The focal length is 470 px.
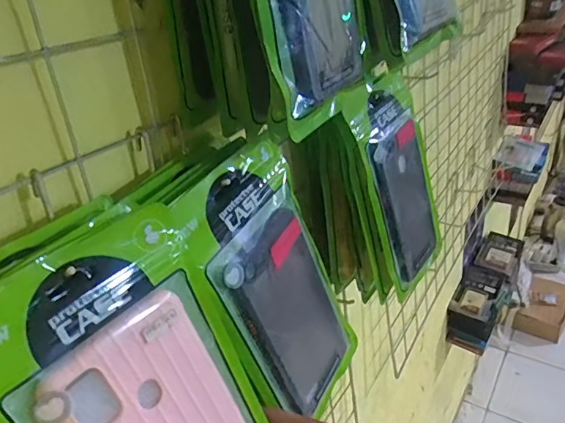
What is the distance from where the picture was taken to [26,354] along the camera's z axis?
19.6 cm

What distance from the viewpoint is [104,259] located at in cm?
22.5

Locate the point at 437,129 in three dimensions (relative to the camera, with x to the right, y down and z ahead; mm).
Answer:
(257, -135, 774)

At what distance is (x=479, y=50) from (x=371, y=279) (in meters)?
0.643

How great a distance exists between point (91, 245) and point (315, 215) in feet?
0.925

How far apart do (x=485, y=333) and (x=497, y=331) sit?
786 millimetres

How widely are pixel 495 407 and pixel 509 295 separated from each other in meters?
0.559

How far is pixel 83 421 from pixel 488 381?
1756 millimetres

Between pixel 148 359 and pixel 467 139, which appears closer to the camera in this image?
pixel 148 359

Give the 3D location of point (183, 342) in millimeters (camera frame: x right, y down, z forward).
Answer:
(-52, 69, 245)

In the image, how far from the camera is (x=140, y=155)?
11.92 inches

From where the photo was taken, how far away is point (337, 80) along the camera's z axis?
11.66 inches

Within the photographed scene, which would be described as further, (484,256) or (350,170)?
(484,256)

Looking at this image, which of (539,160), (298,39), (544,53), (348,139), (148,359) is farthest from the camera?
(539,160)

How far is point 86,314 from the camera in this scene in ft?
0.699

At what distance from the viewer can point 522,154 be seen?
1259 millimetres

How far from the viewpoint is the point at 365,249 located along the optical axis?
1.538 feet

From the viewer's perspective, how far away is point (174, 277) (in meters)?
0.245

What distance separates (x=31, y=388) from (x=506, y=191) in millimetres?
1304

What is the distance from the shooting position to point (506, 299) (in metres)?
1.293

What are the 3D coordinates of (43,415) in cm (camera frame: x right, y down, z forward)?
(-10.0, 8.6, 19.8)

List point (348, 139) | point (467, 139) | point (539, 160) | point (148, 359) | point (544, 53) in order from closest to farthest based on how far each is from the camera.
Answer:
1. point (148, 359)
2. point (348, 139)
3. point (467, 139)
4. point (544, 53)
5. point (539, 160)

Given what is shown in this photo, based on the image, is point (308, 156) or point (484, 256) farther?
point (484, 256)
